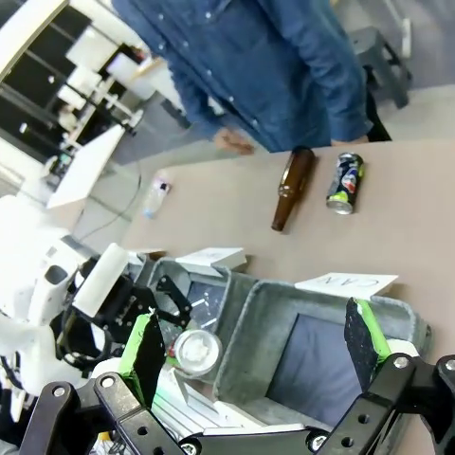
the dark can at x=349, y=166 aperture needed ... 0.047 m
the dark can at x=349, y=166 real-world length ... 0.118 m
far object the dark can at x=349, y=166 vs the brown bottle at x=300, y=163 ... the brown bottle
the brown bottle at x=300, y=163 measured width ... 0.051 m
